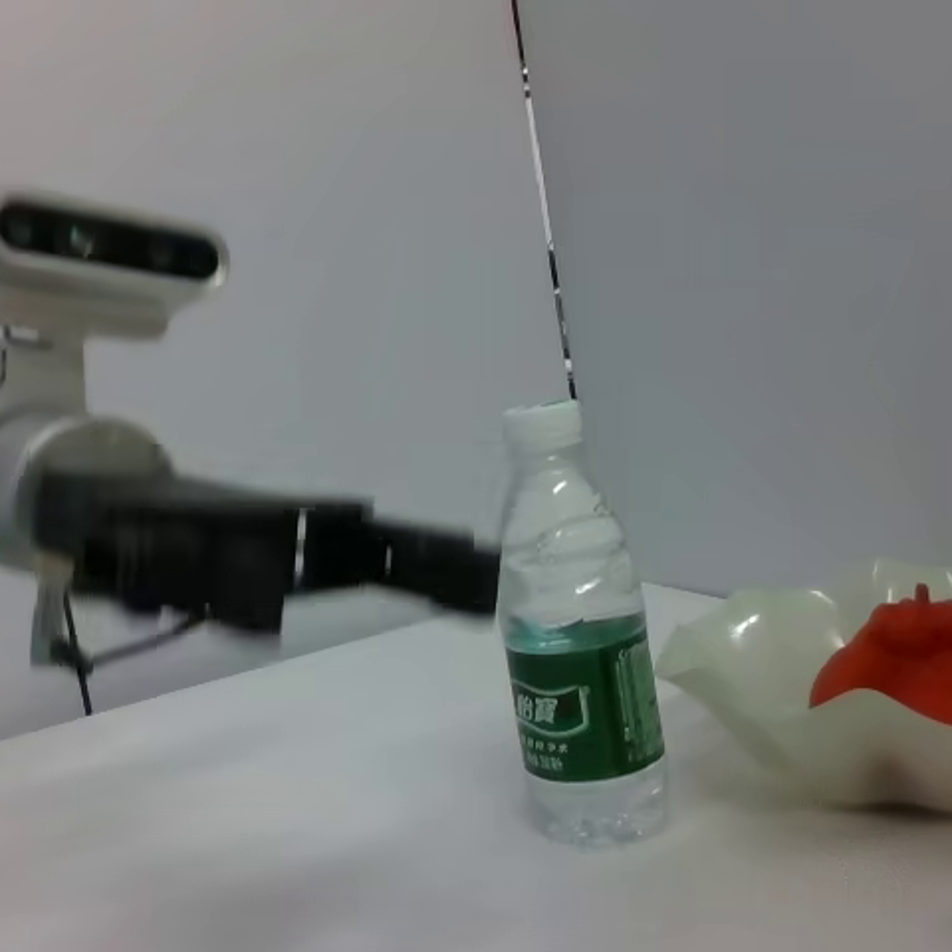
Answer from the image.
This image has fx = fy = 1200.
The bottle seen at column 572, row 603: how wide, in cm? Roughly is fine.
Width-wise, the bottle seen at column 572, row 603 comes in at 6 centimeters.
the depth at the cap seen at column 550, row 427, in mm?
Seen from the camera, the cap seen at column 550, row 427 lies at a depth of 474 millimeters.
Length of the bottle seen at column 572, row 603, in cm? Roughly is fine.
End to end, the bottle seen at column 572, row 603 spans about 18 centimeters.
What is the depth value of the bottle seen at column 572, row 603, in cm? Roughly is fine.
From the lens, the bottle seen at column 572, row 603 is about 47 centimeters away.
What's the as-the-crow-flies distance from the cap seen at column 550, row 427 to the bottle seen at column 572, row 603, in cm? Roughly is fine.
The direct distance between the cap seen at column 550, row 427 and the bottle seen at column 572, row 603 works out to 7 centimeters.
